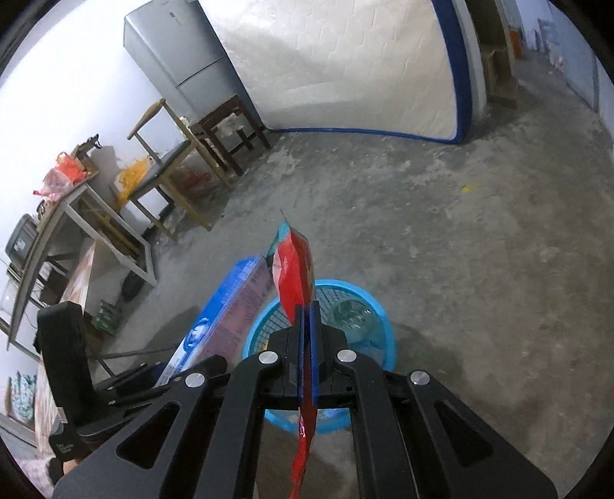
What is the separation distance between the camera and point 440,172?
69.9 centimetres

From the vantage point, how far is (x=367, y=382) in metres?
0.065

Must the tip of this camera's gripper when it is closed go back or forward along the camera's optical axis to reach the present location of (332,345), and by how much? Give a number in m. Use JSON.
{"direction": "back", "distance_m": 0.040}

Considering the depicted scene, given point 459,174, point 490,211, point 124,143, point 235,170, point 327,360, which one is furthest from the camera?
point 124,143

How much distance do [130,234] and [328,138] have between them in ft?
5.344

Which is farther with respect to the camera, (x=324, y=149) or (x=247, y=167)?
(x=247, y=167)

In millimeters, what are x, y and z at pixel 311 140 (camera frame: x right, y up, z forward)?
(39, 655, 1259)

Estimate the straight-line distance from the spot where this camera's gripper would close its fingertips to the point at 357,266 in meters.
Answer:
0.534

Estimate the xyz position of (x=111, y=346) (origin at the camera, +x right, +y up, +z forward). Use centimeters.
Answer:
(-121.5, -58.6, 102.5)

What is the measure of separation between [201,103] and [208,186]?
715 mm

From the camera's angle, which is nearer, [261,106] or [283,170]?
[283,170]

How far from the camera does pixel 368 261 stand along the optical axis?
0.635 metres

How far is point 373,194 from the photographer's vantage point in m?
0.783

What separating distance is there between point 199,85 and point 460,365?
6.981 ft

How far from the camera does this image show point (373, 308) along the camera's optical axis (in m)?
0.335

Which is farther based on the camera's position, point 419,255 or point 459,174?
point 459,174

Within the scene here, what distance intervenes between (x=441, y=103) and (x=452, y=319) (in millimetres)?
779

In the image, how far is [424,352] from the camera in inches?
16.94

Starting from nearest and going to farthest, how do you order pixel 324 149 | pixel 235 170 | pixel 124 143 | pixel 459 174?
pixel 459 174, pixel 324 149, pixel 235 170, pixel 124 143

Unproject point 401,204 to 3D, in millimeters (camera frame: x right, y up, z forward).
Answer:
(312, 156, 699)

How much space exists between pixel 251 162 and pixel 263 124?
1.547 feet

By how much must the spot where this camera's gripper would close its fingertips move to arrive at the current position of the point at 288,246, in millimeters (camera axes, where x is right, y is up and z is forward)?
(-11, 41, 14)

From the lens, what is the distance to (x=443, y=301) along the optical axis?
475 mm

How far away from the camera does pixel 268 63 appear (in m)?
1.067

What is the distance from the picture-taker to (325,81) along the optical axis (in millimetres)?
942

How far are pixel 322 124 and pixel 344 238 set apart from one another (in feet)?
2.814

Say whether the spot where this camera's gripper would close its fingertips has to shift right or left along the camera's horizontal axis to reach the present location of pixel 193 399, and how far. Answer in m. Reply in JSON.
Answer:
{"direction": "left", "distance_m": 0.035}
